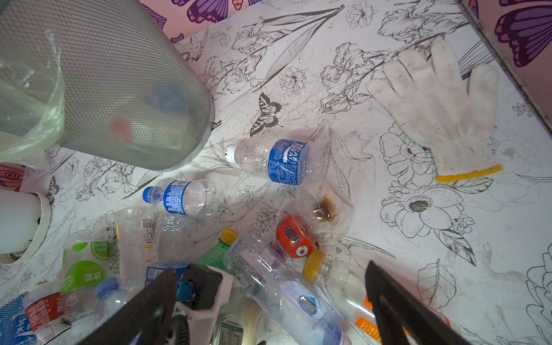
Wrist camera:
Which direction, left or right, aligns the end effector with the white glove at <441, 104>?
The lateral correction needed for the white glove at <441, 104> is to the right.
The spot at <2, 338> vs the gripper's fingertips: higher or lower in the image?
The spot at <2, 338> is lower in the image.
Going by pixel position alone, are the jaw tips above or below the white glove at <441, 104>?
In the frame, the jaw tips are below the white glove at <441, 104>.
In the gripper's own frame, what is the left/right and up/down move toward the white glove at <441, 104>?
To line the gripper up with the white glove at <441, 104> in its own frame, it should move 25.4 centimeters to the right and 3.8 centimeters up.
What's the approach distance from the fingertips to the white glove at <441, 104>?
The fingertips would draw level with the white glove at <441, 104> after a forward move of 24.1 centimeters.
